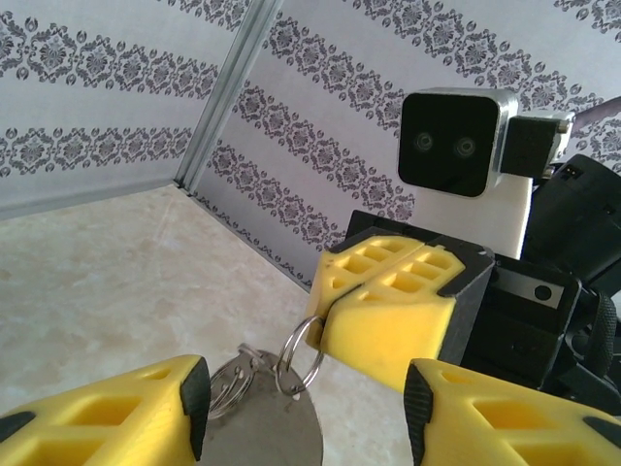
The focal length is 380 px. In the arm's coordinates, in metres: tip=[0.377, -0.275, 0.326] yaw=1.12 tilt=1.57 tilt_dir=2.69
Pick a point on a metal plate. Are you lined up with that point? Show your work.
Metal plate: at (270, 429)
Spot straight below the gripper: (272, 420)
Error right in the picture ≈ 0.002 m
Error up in the picture ≈ 0.001 m
Picture right, in the arm's axes = (cos(yaw), sin(yaw)) = (cos(1.12), sin(1.12)) = (0.436, 0.900)
Picture up, in the arm's axes = (-sin(yaw), cos(yaw)) = (-0.900, 0.436)
Move = error right × picture right + error up × picture up = 0.002 × (0.436, 0.900) + 0.001 × (-0.900, 0.436) = (0.000, 0.002) m
Target = tip + move = (0.377, -0.275) + (0.000, 0.002) = (0.377, -0.273) m
Distance to move = √(0.000² + 0.002²) = 0.002 m
Lined up (within 0.02 m)? 0.002 < 0.02, so yes
